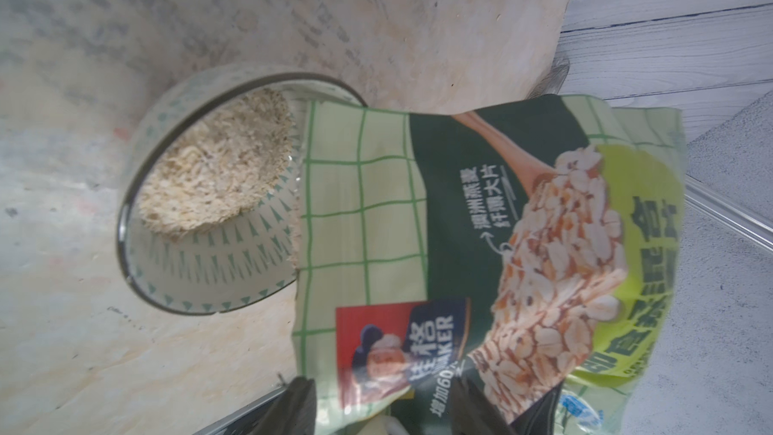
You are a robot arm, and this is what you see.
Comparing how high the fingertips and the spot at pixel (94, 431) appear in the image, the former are higher.
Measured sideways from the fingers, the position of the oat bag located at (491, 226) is 4.4 centimetres to the right.
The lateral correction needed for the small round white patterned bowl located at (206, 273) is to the left.
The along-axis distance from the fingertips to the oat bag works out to 3.2 centimetres.
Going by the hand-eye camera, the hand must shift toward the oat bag up.
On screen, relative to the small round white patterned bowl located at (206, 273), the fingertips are lower.
